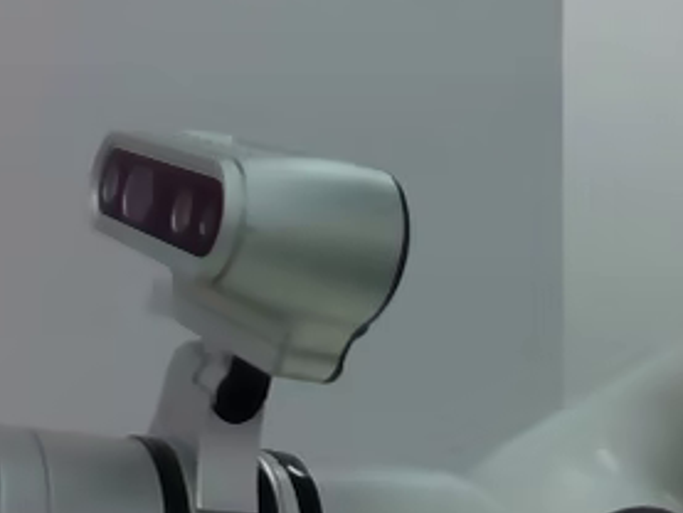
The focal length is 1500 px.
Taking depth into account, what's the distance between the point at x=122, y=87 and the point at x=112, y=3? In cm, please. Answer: Somewhere around 4.7 centimetres.
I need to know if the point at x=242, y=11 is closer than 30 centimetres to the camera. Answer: No
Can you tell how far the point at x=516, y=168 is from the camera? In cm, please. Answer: The point at x=516, y=168 sits about 79.7 centimetres away.
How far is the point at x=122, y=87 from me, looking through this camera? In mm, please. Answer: Roughly 832 millimetres.
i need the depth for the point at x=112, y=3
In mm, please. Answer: Maybe 835 millimetres.
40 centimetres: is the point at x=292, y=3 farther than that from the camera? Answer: Yes
